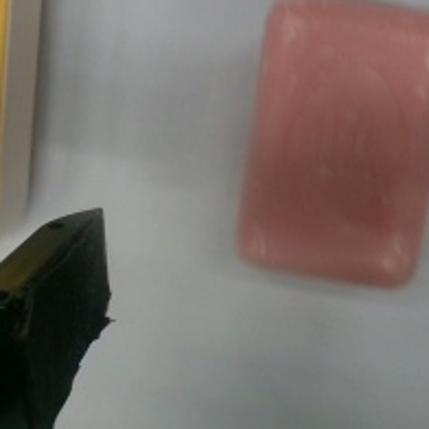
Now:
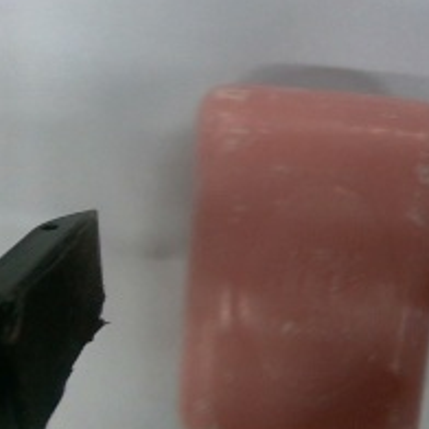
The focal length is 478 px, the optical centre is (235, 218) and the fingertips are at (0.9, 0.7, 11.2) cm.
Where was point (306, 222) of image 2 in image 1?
[341, 91]
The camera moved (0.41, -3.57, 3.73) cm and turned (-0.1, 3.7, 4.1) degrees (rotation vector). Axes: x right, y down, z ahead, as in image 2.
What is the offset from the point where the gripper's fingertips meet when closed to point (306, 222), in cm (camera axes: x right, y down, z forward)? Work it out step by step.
Same point in image 1: (341, 91)
Lens distortion: small
Without the rotation = (341, 91) rotated by (0.1, -3.7, -4.1) degrees = (300, 85)
Parallax in y = 85 - 222 = -137 px
Pixels from centre = 85 - 218 = -133 px
Depth = (focal length × move down - pixels from centre × move ahead) / parallax = (478 × (-3.57) - (-133) × 3.73) / (-137) = (-1706.46 - (-496.09)) / (-137) = -1210.37 / (-137) = 8.8 cm
Right of the camera = (x - centre x) × depth / focal length = (306 - 235) × 8.8 / 478 = 1.3 cm
Down from the camera = (y - centre y) × depth / focal length = (222 - 218) × 8.8 / 478 = 0.1 cm
Offset = (right, down, depth) - fingertips = (1.3, 0.1, 8.8) - (0.9, 0.7, 11.2) = (0.4, -0.6, -2.4) cm
Between the fingers? maybe
